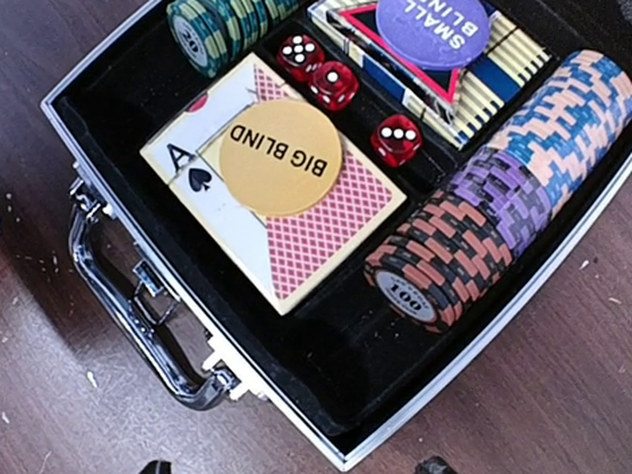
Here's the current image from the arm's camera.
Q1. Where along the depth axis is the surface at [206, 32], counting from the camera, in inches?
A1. ~6.7 inches

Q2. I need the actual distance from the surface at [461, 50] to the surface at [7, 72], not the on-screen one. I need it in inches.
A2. ~10.1 inches

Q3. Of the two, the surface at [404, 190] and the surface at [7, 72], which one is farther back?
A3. The surface at [7, 72]

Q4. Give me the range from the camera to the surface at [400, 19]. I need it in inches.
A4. ~6.5 inches

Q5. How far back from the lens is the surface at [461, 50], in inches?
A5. ~6.4 inches

